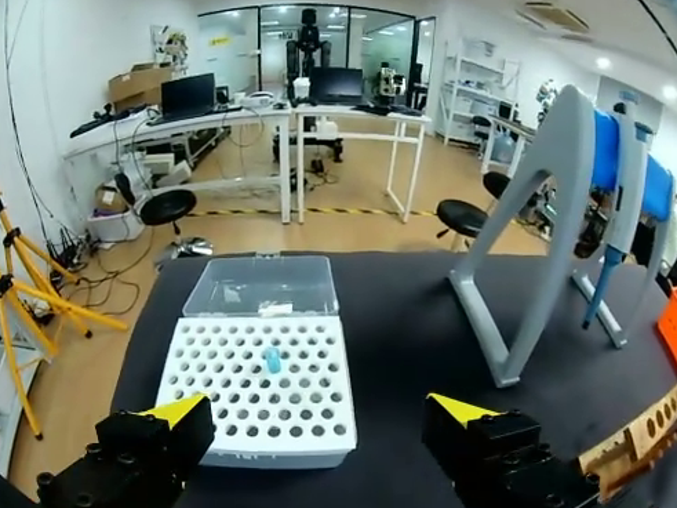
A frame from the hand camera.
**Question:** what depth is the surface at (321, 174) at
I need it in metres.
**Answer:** 2.579 m

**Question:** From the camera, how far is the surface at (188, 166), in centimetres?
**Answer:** 243.6 cm

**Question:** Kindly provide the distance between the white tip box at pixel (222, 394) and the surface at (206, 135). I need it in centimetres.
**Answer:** 337.3 cm

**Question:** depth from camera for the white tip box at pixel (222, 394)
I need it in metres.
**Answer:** 0.157 m

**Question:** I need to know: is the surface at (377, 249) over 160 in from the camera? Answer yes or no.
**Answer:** no

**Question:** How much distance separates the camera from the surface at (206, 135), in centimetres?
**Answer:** 287.0 cm

